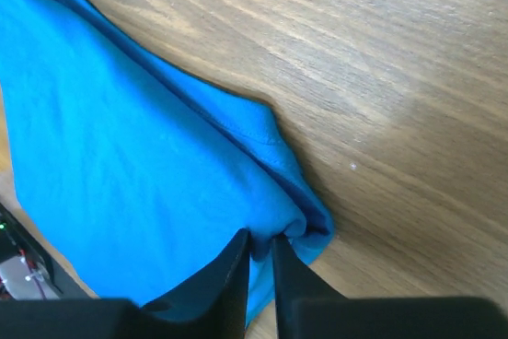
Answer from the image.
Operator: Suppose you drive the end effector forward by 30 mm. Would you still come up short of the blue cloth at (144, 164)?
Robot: Yes.
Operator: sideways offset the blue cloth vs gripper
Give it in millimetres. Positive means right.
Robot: -61
